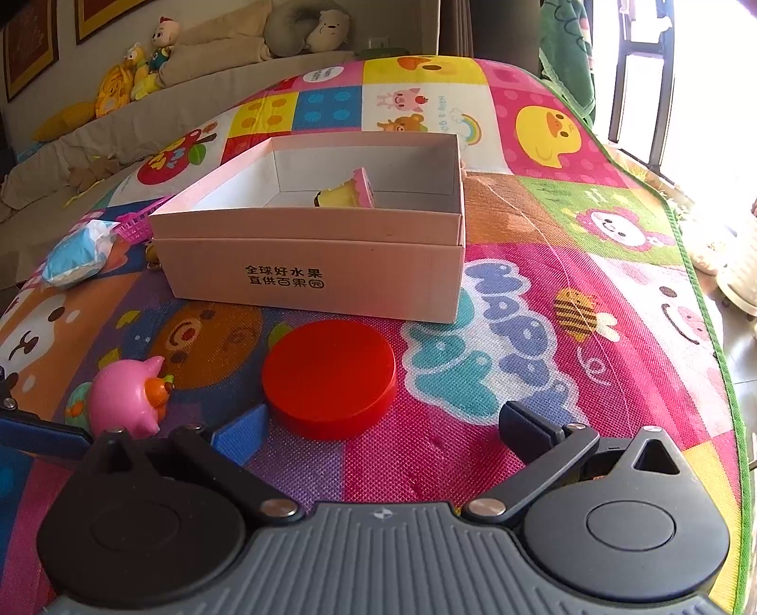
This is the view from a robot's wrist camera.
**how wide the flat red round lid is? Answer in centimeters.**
6 centimeters

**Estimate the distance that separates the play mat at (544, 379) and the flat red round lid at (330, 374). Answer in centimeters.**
11 centimeters

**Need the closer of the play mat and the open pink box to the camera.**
the play mat

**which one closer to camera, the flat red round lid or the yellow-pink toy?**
the flat red round lid

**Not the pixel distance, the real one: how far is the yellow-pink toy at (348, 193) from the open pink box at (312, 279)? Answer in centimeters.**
9 centimeters

